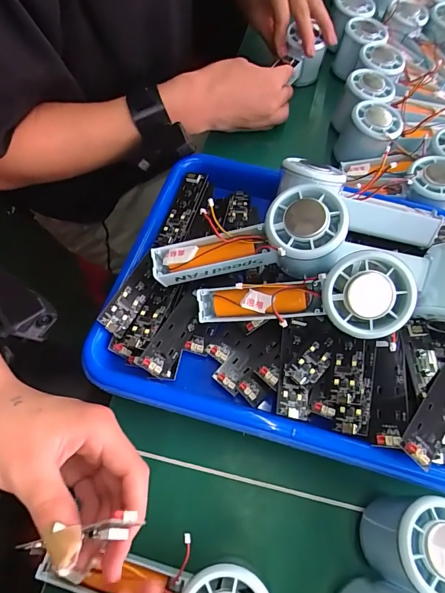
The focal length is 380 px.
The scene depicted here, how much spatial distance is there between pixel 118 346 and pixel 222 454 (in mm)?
121

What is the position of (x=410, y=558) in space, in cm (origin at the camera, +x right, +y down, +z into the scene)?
(11.4, 15.9, 23.2)

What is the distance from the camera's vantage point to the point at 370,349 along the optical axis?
30.1cm

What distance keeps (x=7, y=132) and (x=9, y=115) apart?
1.7 centimetres

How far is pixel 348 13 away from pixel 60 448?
64.4 cm

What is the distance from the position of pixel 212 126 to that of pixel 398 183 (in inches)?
8.57

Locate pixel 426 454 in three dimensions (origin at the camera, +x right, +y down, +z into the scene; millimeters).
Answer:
(133, 103, 248)

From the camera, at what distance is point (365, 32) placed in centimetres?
51.1

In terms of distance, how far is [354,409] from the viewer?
0.902 feet

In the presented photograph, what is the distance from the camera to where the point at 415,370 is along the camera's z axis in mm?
288

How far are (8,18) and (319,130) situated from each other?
0.378 metres

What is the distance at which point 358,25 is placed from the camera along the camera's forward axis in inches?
20.57

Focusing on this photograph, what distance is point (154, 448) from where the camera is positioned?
312 millimetres

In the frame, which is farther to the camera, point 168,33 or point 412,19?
point 168,33

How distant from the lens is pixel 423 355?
0.290 m

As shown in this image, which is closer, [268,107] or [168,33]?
[268,107]

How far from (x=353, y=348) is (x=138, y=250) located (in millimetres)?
197

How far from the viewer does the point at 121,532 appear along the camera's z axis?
20.5 centimetres

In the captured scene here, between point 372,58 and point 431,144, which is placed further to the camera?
point 372,58

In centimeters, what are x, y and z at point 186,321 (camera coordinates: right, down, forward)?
(-3.0, 2.1, 31.5)

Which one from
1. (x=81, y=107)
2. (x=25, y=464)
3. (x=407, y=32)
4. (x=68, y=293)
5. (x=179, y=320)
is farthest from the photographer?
(x=68, y=293)

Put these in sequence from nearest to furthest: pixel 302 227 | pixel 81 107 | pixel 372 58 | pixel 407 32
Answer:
1. pixel 302 227
2. pixel 81 107
3. pixel 372 58
4. pixel 407 32

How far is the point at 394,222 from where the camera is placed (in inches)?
13.61
